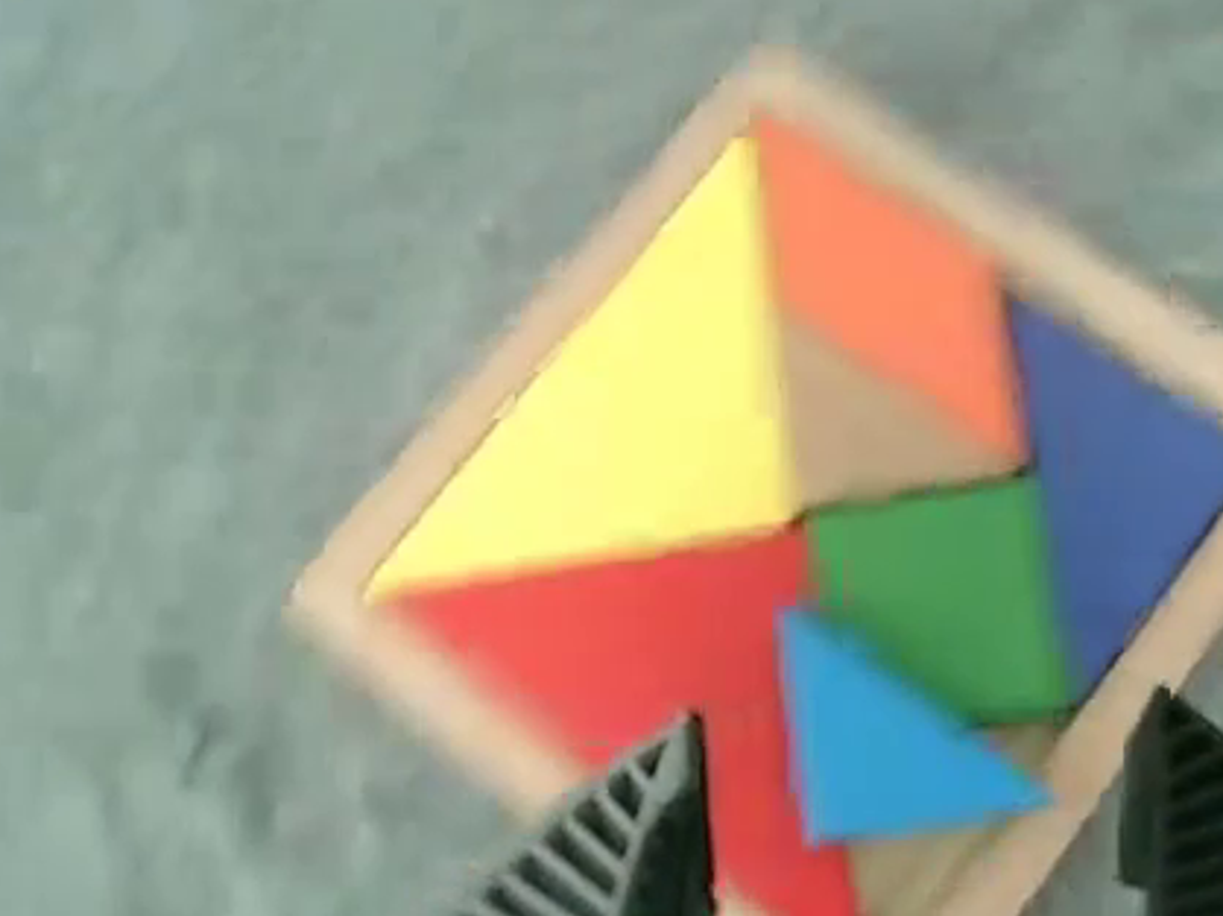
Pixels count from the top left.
On the image's horizontal axis, does the light blue triangle at x=890, y=765 fall left or right of the yellow triangle at x=645, y=443?

Right

Seen from the wrist camera, is moving the red triangle at x=604, y=648 toward the light blue triangle at x=890, y=765 a move to the right or to the left?

Right

Moving the red triangle at x=604, y=648 toward the green square at x=937, y=575: is that a move to the left or to the right in this view?

Right

Answer down or up: on screen, which way is the light blue triangle at x=890, y=765 from the tan triangle at x=864, y=440?

Down

With an aperture of 2cm, is the gripper wide enough for the green square at x=937, y=575?

No

Relative to the photo, should the red triangle at x=604, y=648 be pushed down or up so it arrives at the yellow triangle at x=645, y=443?

Up

in the image, relative to the red triangle at x=604, y=648, is the tan triangle at x=864, y=440 left or right?

Right

Considering only the image's vertical axis, to reach the light blue triangle at x=890, y=765, which way does the green square at x=937, y=575 need to move?

Down

